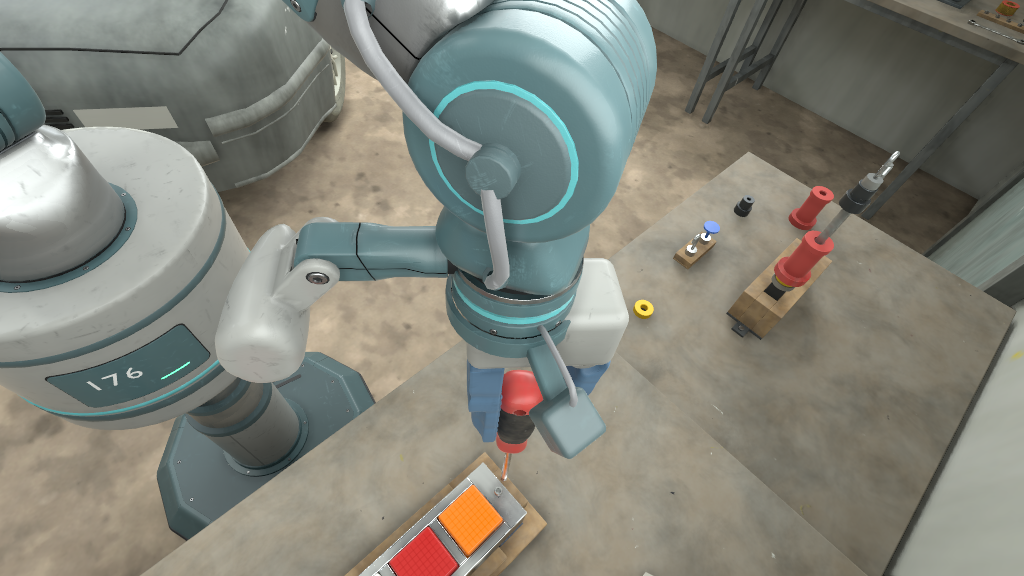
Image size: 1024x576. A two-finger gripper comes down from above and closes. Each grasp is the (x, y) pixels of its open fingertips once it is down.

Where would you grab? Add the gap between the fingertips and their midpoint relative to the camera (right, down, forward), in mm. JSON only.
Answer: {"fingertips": [[628, 302], [657, 317]], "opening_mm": 58, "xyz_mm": [235, 39, 874]}

